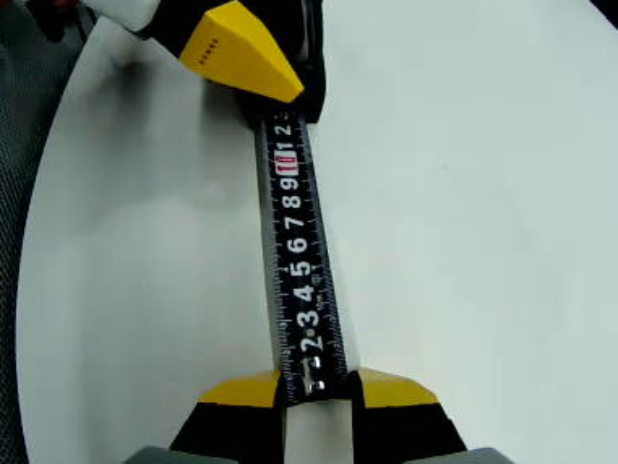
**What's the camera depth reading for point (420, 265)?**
About 14.3 cm.

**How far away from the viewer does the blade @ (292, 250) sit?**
About 13.4 cm.

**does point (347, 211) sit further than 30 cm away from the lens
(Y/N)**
N.

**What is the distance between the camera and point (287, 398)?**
About 10.9 cm.

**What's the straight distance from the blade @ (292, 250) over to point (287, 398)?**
About 5.6 cm.

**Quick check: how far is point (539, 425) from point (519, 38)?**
About 26.5 cm.

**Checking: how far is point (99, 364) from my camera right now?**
About 13.1 cm.

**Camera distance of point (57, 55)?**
About 20.7 cm.

